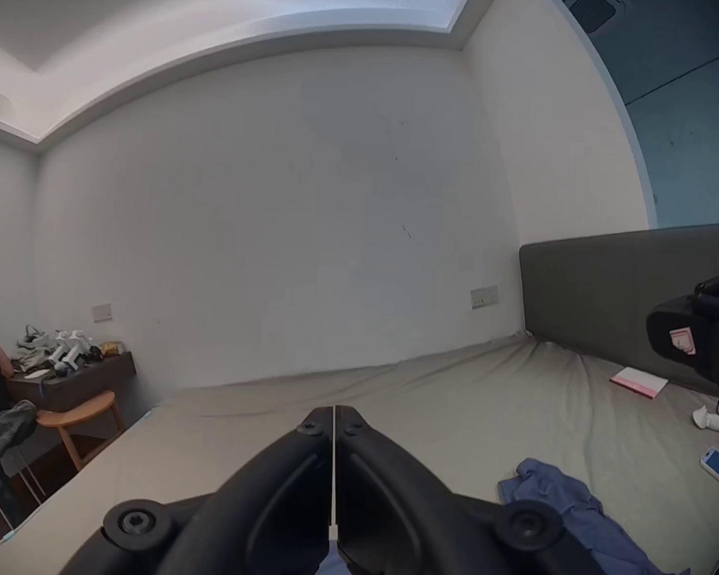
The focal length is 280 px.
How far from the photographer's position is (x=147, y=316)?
1209 millimetres

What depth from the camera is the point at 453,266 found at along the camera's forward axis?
1.40m

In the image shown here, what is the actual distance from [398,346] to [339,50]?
1.74m

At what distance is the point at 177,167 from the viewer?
3.911 ft

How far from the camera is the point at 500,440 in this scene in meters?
0.63

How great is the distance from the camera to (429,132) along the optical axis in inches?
53.20

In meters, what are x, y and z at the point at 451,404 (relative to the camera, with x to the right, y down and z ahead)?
(0.327, 0.403, 0.887)

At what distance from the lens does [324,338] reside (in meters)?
1.33

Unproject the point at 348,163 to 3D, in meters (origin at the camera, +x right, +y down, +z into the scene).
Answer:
(-0.048, -0.621, 1.308)

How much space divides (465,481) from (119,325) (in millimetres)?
1765

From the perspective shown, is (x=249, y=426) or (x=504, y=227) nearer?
(x=249, y=426)

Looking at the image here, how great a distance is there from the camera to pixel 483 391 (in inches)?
36.34

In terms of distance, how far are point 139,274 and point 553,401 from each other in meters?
1.94

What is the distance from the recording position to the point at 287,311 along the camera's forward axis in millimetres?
1305

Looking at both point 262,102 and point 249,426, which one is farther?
point 262,102

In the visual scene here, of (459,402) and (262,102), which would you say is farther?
(262,102)

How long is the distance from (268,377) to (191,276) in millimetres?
649

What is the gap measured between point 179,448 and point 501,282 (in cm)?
167.7

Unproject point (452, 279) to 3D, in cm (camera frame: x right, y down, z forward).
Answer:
(48.2, -3.9, 139.9)

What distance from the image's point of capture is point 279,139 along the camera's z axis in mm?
1258

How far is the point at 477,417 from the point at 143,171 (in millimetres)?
1945
